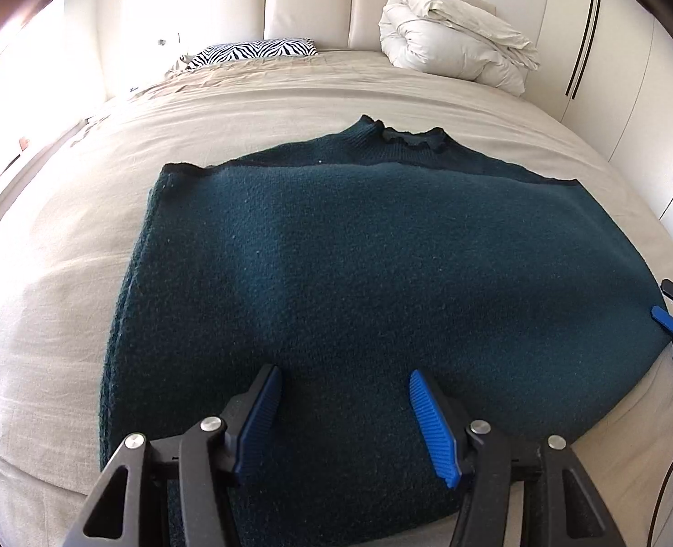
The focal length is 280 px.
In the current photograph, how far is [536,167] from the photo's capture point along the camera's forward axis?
0.36m

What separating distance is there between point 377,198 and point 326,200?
0.04m

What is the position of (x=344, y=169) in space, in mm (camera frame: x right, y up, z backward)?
(6, 78, -200)

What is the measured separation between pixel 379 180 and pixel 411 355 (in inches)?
5.05

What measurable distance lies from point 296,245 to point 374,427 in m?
0.10

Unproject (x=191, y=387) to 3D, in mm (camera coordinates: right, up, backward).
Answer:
(-65, -49, -104)

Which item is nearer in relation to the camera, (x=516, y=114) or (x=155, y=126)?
(x=155, y=126)

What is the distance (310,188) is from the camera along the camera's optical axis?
181 millimetres

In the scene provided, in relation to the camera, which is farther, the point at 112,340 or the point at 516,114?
the point at 516,114

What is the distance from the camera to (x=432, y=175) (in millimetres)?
211

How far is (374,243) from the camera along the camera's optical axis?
6.25 inches

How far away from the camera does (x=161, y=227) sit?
0.525ft

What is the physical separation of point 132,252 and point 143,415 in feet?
0.44

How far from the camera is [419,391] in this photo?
99 millimetres

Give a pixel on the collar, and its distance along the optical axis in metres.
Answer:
[412, 138], 0.277 metres

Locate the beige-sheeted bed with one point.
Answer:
(48, 276)

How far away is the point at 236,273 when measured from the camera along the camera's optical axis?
14.4 centimetres

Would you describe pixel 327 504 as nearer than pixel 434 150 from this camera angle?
Yes

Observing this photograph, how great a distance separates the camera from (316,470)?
0.09m
